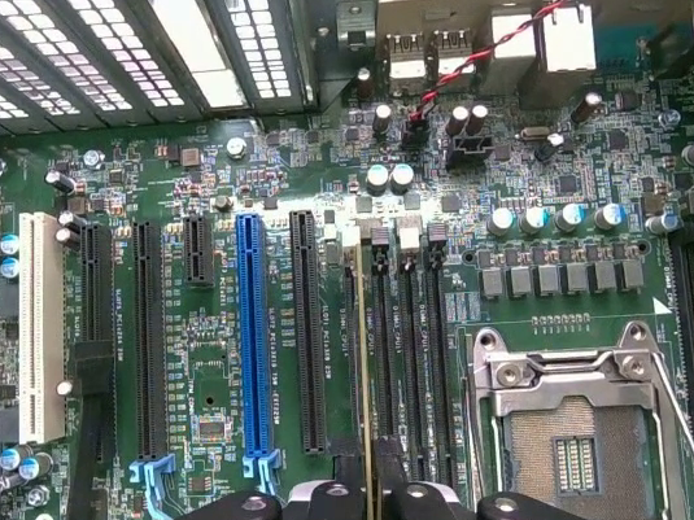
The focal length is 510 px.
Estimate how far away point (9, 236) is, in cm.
19.8
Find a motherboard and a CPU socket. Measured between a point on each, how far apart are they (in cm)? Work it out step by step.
Motherboard: at (218, 187), depth ≈ 20.5 cm
CPU socket: at (575, 459), depth ≈ 18.7 cm
Difference across the image ≈ 17.1 cm
Depth difference = 20.5 − 18.7 = 1.8 cm
Distance = √(difference across the image² + depth difference²) = √(17.1² + 1.8²) = 17.2 cm
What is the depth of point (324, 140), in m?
0.205
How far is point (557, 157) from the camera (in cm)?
20.0
